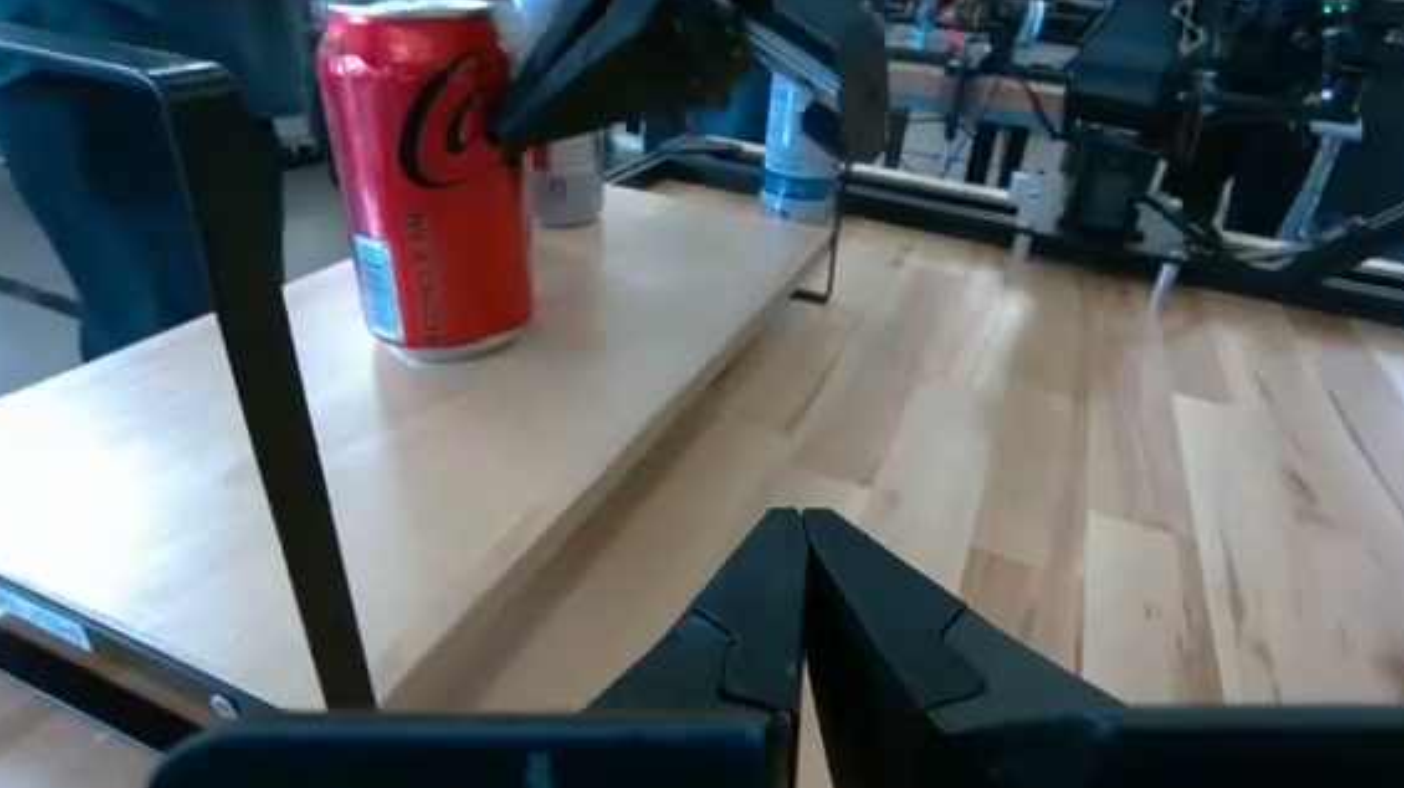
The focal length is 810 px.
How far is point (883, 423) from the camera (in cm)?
39.2
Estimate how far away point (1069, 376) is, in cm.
45.7
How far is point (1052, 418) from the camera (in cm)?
41.2
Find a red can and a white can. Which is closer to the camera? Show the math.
Red can: at (413, 63), depth ≈ 26.1 cm
White can: at (567, 162), depth ≈ 43.8 cm
Depths: 26.1 < 43.8
Closer: red can
